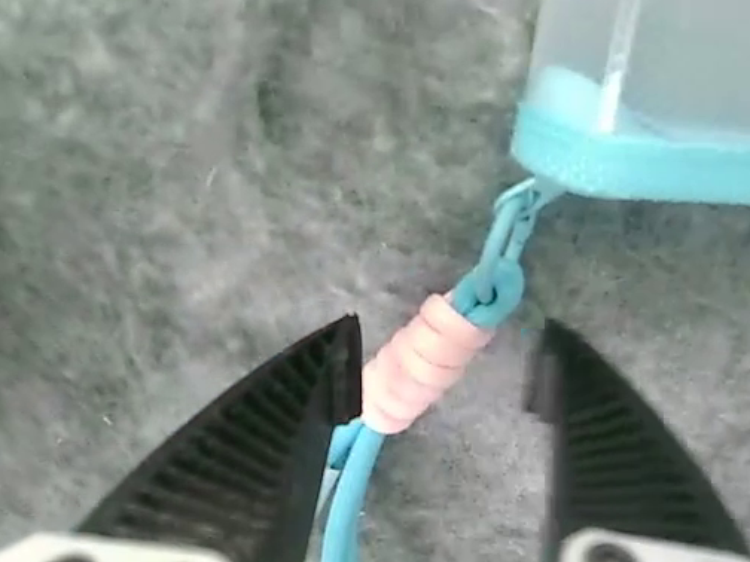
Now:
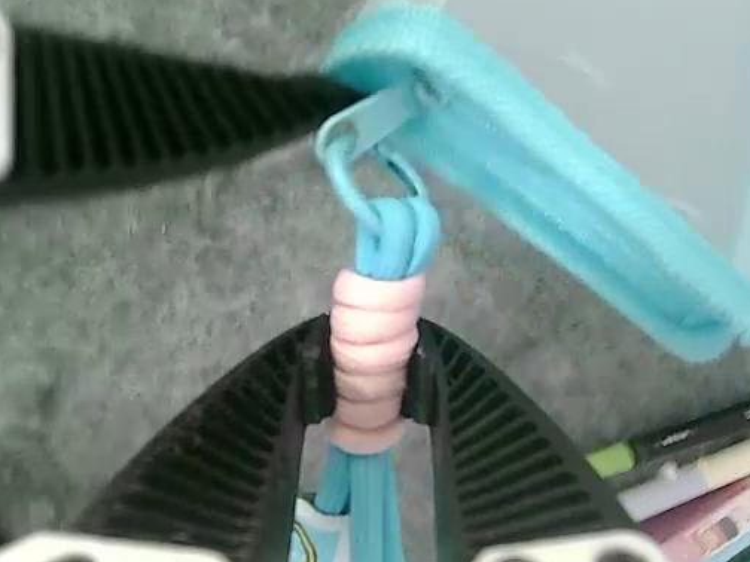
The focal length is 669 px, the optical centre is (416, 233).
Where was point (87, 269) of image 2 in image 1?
[36, 494]
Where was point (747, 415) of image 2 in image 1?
out of view
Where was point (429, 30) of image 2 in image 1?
moved
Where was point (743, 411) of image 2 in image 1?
out of view
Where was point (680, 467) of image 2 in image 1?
out of view
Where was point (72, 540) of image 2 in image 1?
on the gripper
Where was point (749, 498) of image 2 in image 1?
out of view
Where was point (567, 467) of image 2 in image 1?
on the gripper
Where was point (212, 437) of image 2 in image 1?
on the gripper
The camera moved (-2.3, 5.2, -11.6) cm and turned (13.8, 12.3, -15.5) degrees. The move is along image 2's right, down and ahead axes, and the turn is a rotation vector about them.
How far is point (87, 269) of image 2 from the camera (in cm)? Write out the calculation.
Match in image 1: (36, 494)
Lens distortion: small
Without the rotation = (36, 494) rotated by (-13.8, -12.3, 15.5) degrees = (-362, 597)
Disparity in x = -362 − 87 = -449 px
Pixels from centre = -362 − 416 = -778 px
Depth = (focal length × move right − pixels from centre × move ahead) / disparity = (669 × (-2.3) − (-778) × (-11.6)) / (-449) = (-1538.7 − 9024.8) / (-449) = -10563.5 / (-449) = 23.5 cm
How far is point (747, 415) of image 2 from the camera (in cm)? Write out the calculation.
Match in image 1: out of view, so can't triangulate
Depth ≈ 26.7 cm
